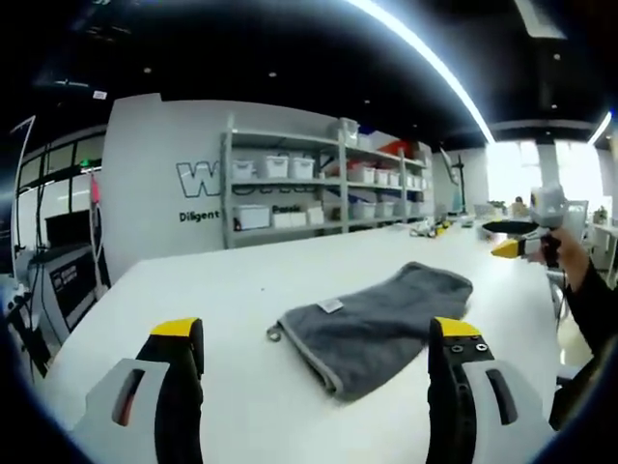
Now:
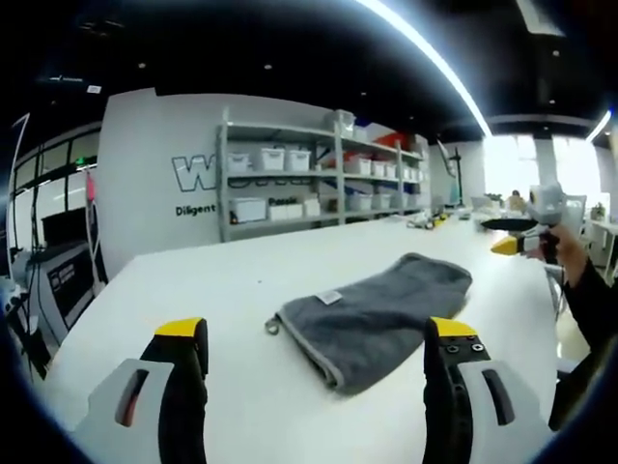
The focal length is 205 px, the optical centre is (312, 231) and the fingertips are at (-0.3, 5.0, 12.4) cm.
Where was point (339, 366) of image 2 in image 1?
[339, 373]
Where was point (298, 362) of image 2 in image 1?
[300, 369]
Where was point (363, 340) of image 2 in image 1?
[363, 349]
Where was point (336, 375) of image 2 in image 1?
[335, 382]
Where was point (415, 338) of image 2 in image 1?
[415, 347]
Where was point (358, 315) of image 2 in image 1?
[360, 324]
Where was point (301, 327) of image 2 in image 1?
[303, 335]
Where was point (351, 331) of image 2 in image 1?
[352, 340]
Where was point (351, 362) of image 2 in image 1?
[351, 371]
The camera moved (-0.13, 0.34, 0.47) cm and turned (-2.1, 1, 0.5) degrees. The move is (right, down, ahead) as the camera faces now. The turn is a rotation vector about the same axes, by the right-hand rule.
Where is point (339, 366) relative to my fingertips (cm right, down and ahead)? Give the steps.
Same point in image 1: (339, 373)
Lens distortion: too large to triangulate
Depth by eye ≈ 17.0 cm
Right of the camera ≈ 2.7 cm
Down from the camera ≈ 13.3 cm
From the fingertips = (right, down, depth) - fingertips = (2.7, 13.3, 17.0) - (-0.3, 5.0, 12.4) = (3.0, 8.3, 4.6) cm
Between the fingers? no
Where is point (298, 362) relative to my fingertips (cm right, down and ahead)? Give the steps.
Same point in image 1: (300, 369)
Lens distortion: too large to triangulate
Depth by eye ≈ 21.0 cm
Right of the camera ≈ -1.6 cm
Down from the camera ≈ 15.7 cm
From the fingertips = (right, down, depth) - fingertips = (-1.6, 15.7, 21.0) - (-0.3, 5.0, 12.4) = (-1.3, 10.7, 8.6) cm
Between the fingers? no
